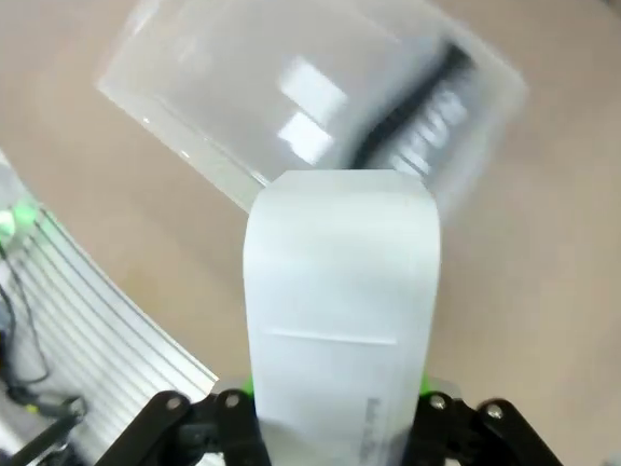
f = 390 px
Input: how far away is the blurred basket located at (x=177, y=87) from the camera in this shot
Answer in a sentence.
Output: In camera coordinates, the blurred basket located at (x=177, y=87) has a depth of 0.359 meters.
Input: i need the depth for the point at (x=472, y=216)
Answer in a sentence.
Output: The depth of the point at (x=472, y=216) is 0.336 meters.
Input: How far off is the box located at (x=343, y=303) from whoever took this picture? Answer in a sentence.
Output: The camera sees the box located at (x=343, y=303) at a depth of 0.087 meters.
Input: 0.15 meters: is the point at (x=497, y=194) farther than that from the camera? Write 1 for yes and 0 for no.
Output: 1
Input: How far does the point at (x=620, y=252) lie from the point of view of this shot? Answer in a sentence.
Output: In camera coordinates, the point at (x=620, y=252) has a depth of 0.316 meters.
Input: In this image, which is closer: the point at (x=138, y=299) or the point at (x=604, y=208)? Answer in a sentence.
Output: Between the point at (x=138, y=299) and the point at (x=604, y=208), the lens is nearest to the point at (x=604, y=208).
